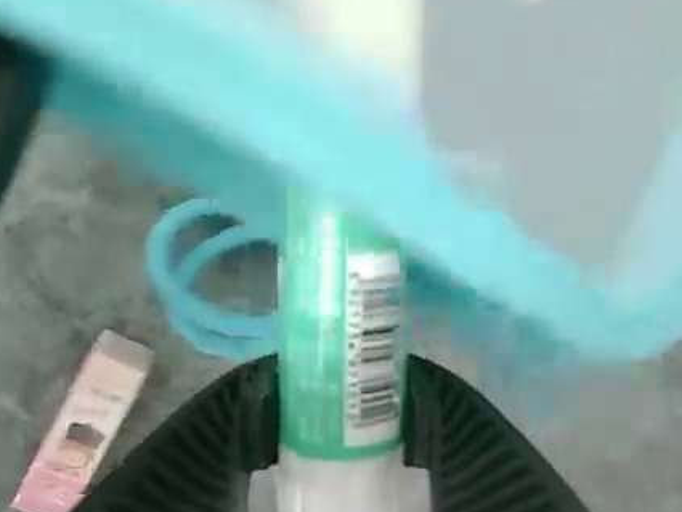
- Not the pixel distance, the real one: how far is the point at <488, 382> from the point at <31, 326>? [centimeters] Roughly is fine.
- roughly 14 cm
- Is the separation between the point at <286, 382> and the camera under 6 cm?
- no
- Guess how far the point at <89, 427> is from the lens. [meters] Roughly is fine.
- roughly 0.21 m
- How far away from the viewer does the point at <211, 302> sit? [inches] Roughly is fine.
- roughly 8 in
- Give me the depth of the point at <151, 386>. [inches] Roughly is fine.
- roughly 9 in
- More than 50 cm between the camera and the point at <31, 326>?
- no
